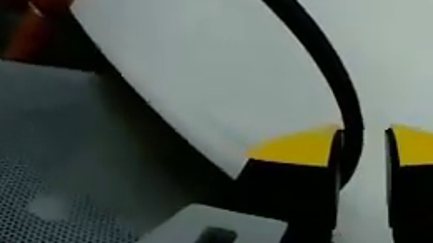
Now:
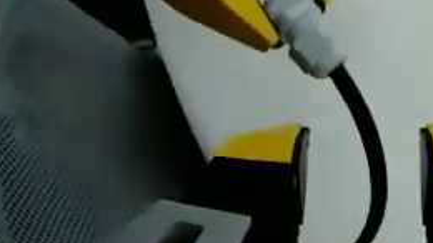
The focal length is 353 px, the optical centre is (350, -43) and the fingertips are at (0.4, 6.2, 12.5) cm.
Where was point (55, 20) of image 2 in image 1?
[8, 82]
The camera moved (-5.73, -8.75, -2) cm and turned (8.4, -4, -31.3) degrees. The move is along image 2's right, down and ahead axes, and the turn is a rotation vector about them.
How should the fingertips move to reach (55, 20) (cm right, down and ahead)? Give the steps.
Match in image 1: (8, 82)
Lens distortion: too large to triangulate
Depth by eye ≈ 21.7 cm
Right of the camera ≈ -24.9 cm
Down from the camera ≈ 5.4 cm
From the fingertips = (right, down, depth) − fingertips = (-24.9, 5.4, 21.7) − (0.4, 6.2, 12.5) = (-25.3, -0.8, 9.2) cm
Between the fingers? no
